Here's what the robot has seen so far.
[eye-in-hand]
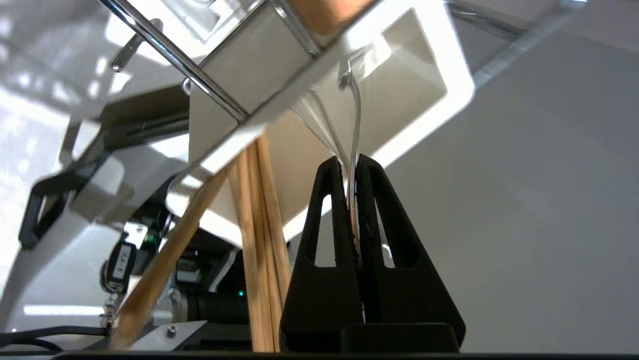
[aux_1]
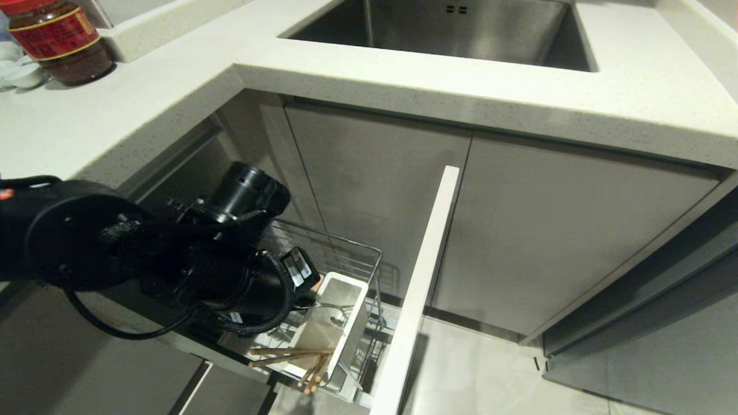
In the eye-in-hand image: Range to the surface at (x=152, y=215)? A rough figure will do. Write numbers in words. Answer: twenty-one inches
